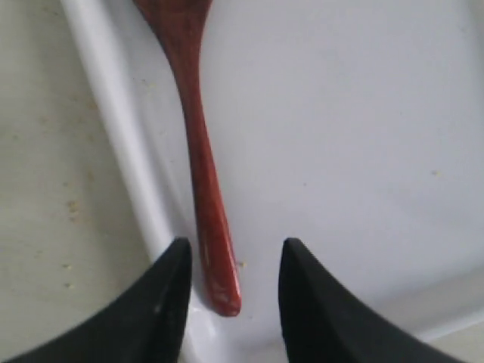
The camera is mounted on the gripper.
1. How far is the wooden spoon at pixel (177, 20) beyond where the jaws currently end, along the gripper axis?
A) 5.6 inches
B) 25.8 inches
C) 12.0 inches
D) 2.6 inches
D
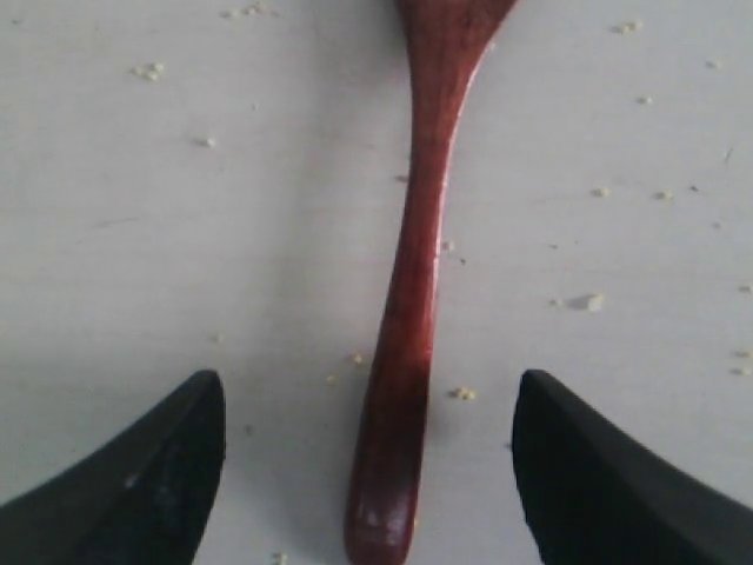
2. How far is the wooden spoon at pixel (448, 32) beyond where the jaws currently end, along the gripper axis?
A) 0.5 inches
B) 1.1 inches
B
